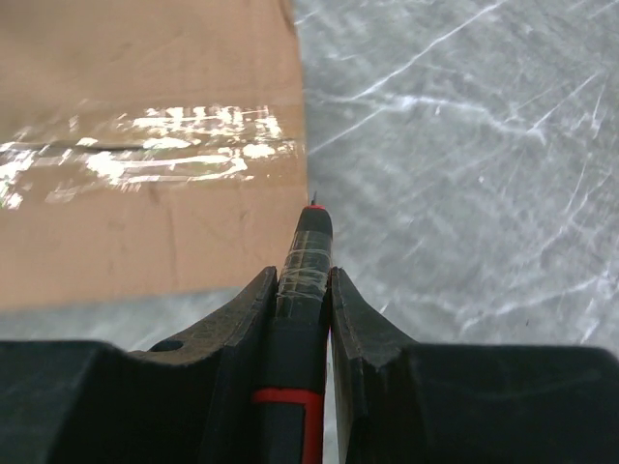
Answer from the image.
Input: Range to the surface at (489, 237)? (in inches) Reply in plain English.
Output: It's about 14.4 inches away.
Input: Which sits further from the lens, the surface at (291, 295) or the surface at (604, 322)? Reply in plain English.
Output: Farther: the surface at (604, 322)
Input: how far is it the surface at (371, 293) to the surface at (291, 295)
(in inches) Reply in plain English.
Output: 8.9 inches or so.
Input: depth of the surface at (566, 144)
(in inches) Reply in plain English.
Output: 14.8 inches or so.
